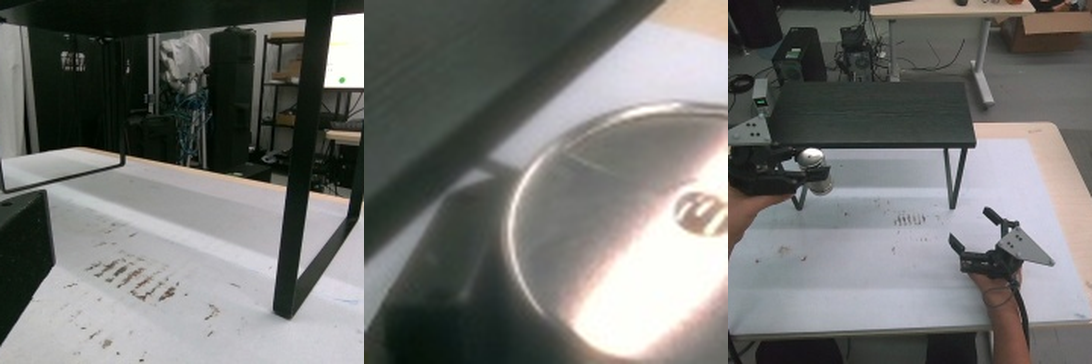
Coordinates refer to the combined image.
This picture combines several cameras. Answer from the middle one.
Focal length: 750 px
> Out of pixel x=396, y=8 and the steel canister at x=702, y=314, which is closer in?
the steel canister at x=702, y=314
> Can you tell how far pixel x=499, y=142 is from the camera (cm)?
19.7 centimetres
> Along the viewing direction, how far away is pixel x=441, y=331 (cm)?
6.8 centimetres
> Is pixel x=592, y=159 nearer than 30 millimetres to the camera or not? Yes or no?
no
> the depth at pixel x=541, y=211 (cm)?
6.8 centimetres
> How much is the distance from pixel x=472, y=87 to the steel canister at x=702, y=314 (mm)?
146 millimetres
